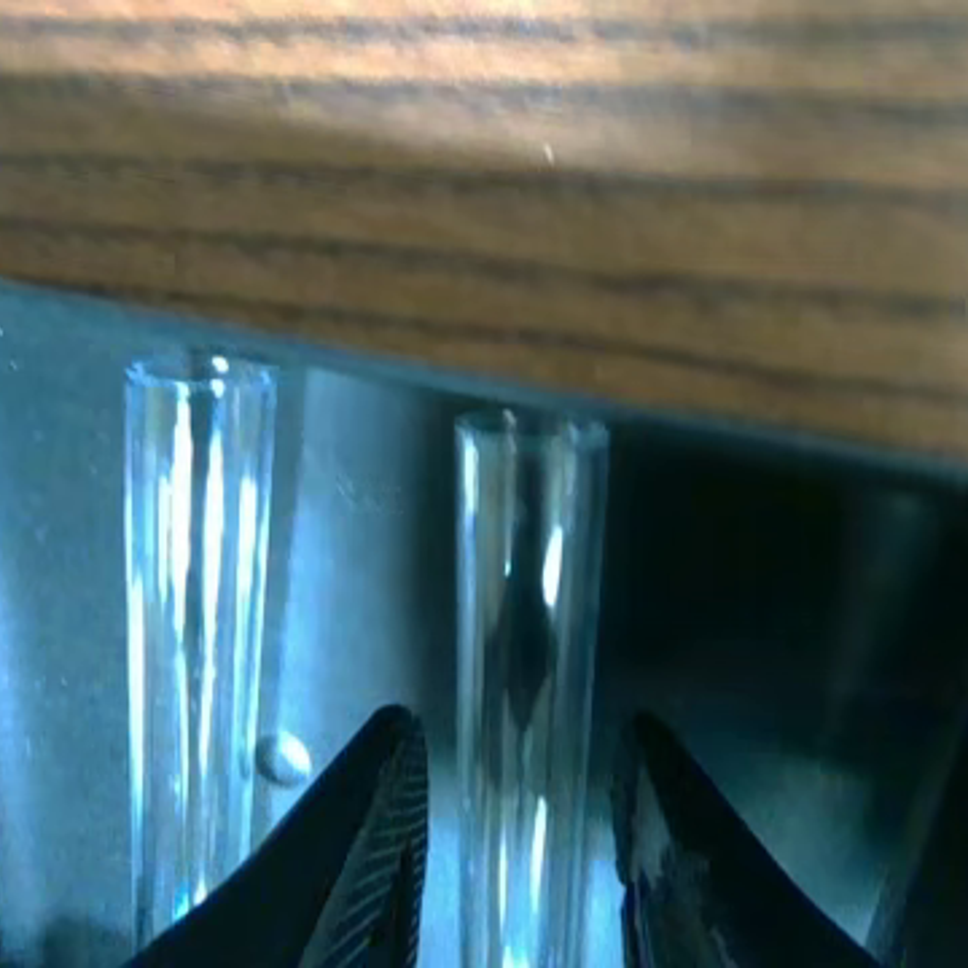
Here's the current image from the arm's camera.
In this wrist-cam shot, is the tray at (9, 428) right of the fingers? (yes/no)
no
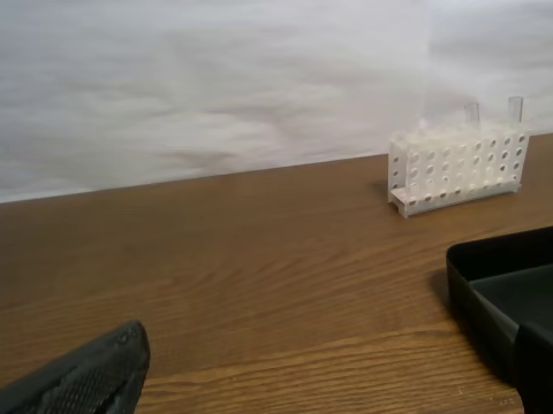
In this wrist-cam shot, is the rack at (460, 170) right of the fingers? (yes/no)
yes
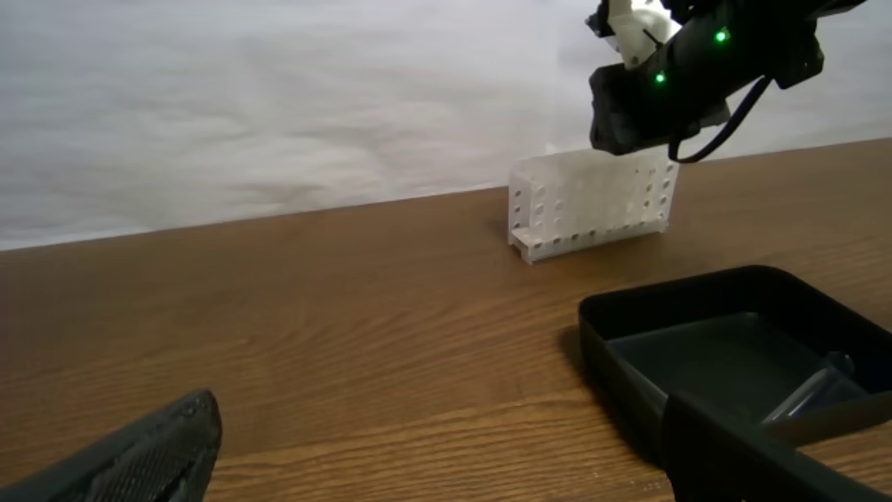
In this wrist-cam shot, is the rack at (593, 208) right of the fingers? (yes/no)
yes
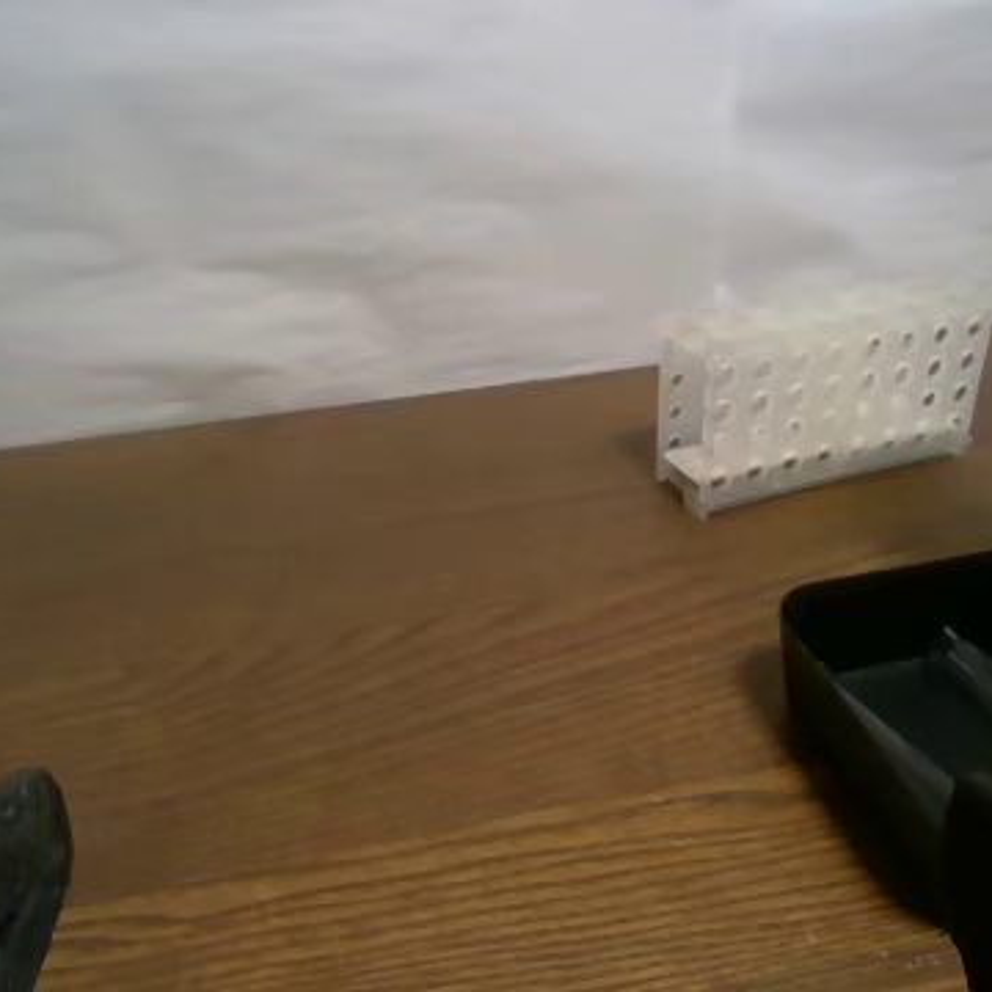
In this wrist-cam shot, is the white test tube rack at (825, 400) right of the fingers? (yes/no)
yes
